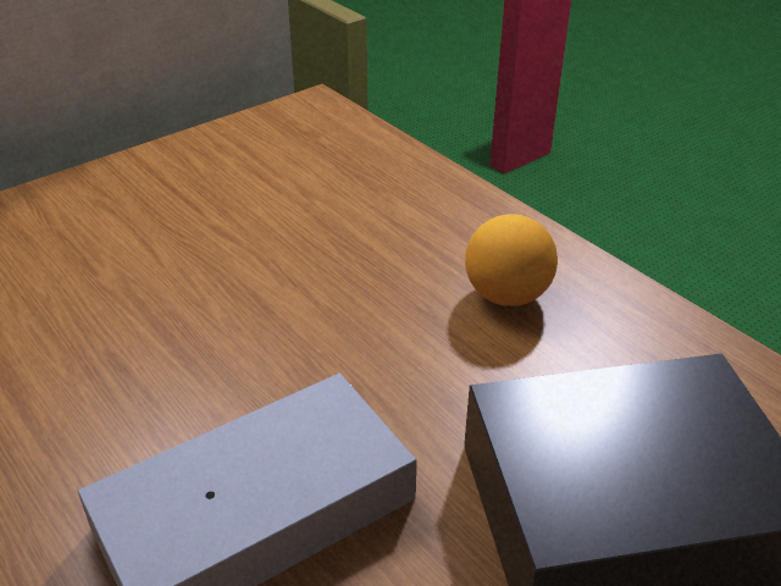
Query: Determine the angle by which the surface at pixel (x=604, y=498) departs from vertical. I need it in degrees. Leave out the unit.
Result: 90
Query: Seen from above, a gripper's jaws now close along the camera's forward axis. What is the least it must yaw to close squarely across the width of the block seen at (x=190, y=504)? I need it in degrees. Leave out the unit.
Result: 34
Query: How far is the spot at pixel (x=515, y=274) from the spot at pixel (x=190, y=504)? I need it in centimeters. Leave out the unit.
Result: 27
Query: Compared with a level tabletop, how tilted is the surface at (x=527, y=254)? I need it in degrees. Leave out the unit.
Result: 48
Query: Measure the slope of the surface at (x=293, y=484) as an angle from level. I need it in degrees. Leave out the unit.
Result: 0
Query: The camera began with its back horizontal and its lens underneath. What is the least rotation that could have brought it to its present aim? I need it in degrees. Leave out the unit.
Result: 51
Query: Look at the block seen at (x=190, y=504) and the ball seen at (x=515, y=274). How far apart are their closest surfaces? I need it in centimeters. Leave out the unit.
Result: 13
